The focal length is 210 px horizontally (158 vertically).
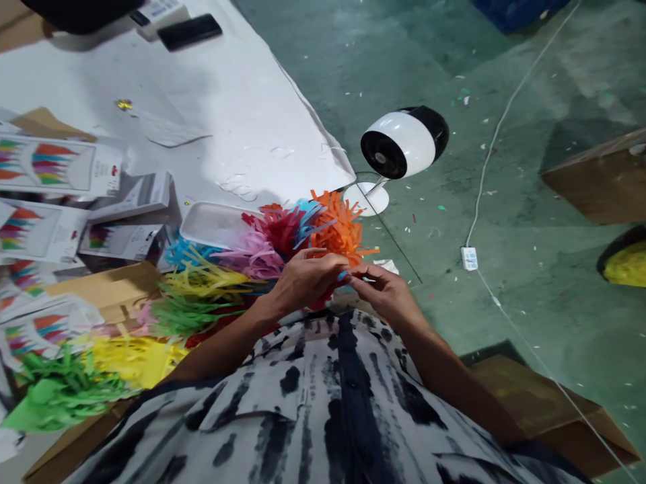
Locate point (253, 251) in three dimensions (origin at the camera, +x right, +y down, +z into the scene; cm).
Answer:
(-15.2, 2.6, 44.8)

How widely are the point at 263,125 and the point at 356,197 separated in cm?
87.8

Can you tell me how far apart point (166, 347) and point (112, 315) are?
0.186m

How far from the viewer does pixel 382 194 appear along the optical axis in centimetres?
133.2

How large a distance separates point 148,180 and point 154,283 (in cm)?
32.5

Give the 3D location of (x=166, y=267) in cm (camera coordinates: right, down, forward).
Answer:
(-37.2, 8.1, 47.0)

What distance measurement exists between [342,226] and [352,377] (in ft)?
1.208

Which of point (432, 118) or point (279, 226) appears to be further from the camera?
point (432, 118)

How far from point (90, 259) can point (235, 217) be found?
1.223ft

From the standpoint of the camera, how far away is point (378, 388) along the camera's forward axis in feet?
0.843

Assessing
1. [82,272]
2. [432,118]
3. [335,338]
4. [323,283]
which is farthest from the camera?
[432,118]

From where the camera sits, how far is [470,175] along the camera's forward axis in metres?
1.504

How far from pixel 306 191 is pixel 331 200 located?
0.229 feet

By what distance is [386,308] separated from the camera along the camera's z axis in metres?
0.286

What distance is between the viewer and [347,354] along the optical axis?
1.054 feet

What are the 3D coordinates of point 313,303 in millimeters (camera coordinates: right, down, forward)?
(-15, 119, 306)

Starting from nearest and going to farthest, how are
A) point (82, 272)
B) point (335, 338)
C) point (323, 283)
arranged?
point (323, 283), point (335, 338), point (82, 272)

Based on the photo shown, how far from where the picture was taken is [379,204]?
1.353 metres

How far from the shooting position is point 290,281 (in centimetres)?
29.3

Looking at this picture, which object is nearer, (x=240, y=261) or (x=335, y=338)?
(x=335, y=338)

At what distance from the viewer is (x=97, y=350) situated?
456 mm

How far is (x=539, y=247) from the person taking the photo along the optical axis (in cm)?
158.8

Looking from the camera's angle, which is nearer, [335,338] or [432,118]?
[335,338]
